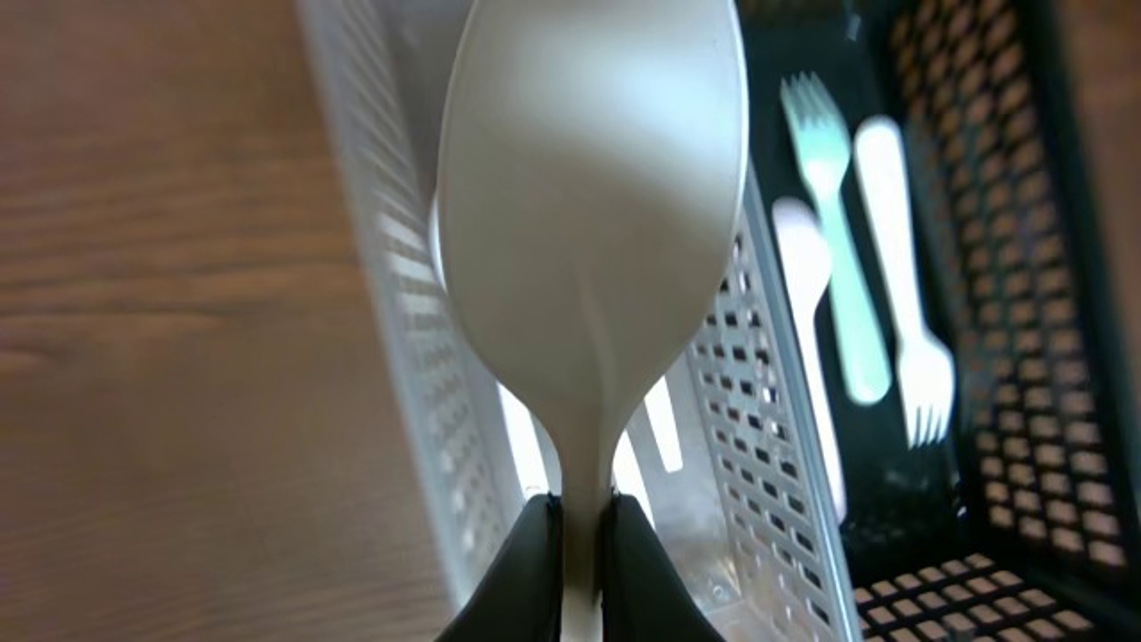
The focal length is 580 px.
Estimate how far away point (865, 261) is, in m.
0.28
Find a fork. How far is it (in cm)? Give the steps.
Location: (822, 141)
Endpoints: (806, 78), (878, 400)
Apparent size = √((878 - 806)² + (400 - 78)²) = 330 px
Actual size ≈ 15.9 cm
Distance from the camera = focal length · actual size / apparent size = 580 · 15.9 / 330 = 27.9 cm
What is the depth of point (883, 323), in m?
0.28
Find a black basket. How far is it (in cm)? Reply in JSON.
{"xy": [992, 546], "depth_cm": 27.4}
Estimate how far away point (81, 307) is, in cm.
25.1
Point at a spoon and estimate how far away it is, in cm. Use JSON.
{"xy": [806, 257], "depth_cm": 27.5}
